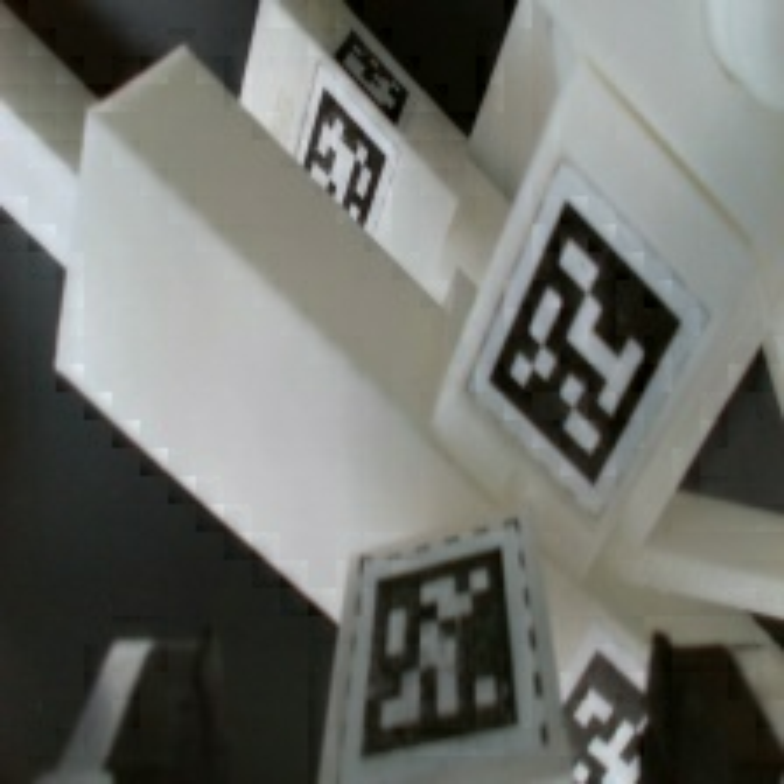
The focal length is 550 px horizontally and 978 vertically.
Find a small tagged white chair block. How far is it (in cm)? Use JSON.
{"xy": [446, 666], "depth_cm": 7.6}
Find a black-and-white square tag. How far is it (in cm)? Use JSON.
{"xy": [355, 54], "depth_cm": 16.1}
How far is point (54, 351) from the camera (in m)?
0.228
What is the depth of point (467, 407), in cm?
9.0
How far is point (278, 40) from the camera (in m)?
0.149
